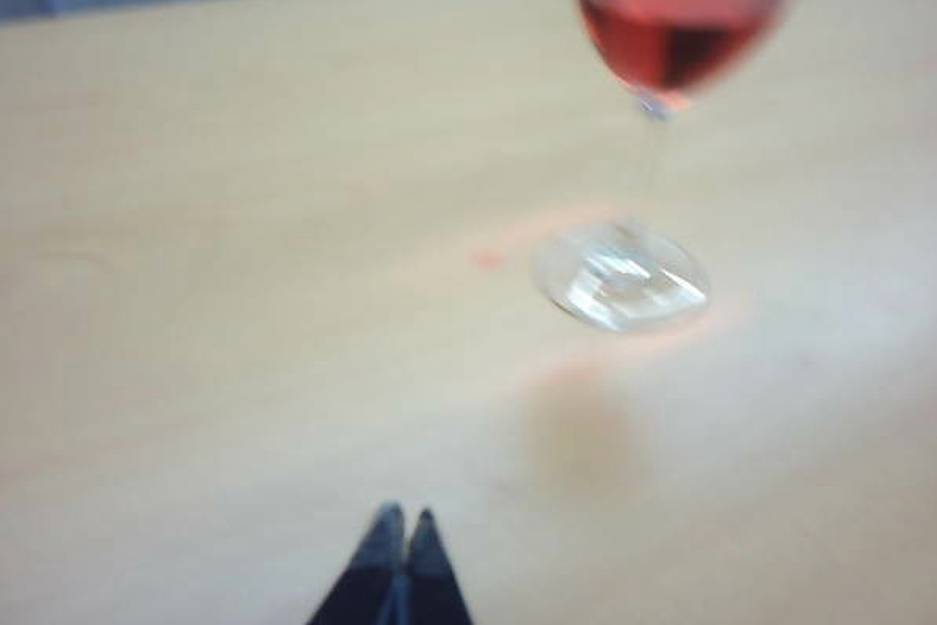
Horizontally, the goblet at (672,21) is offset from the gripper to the right.
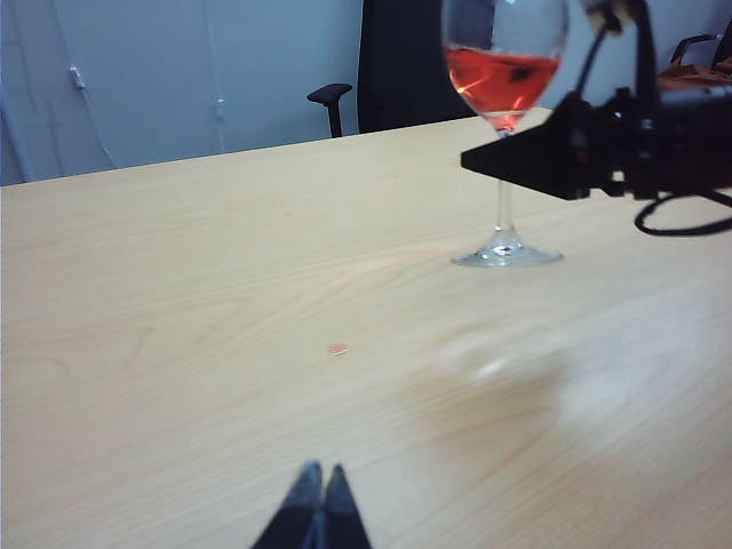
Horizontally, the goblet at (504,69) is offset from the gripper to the right.
